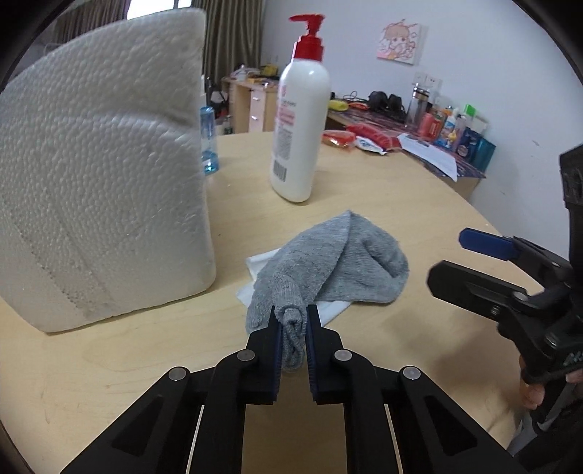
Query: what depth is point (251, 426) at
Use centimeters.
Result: Its depth is about 9.3 centimeters.
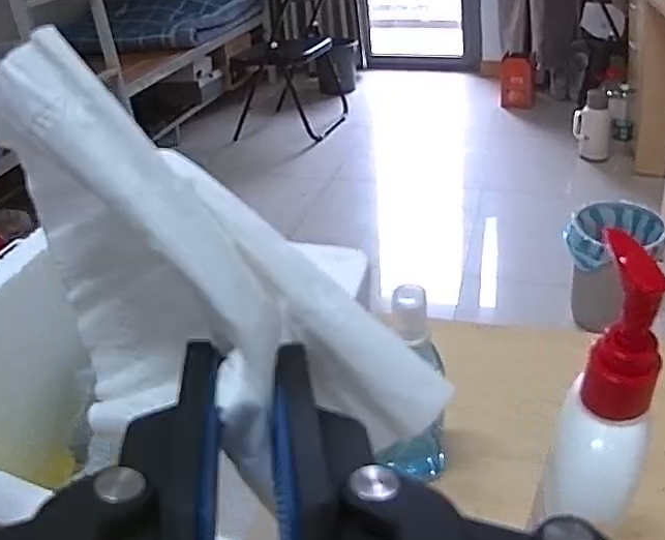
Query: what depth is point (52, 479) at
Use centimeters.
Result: Its depth is about 31.0 centimeters.
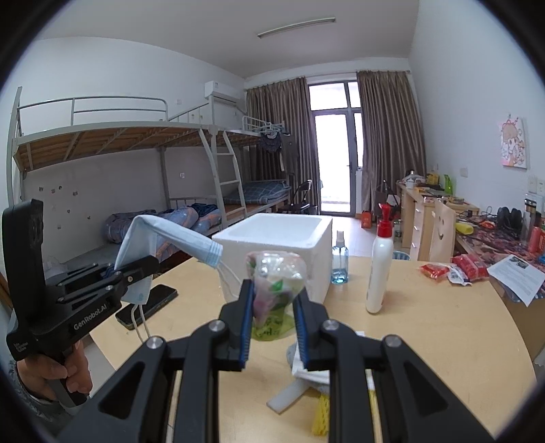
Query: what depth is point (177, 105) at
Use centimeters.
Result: Its depth is about 244.6 centimeters.
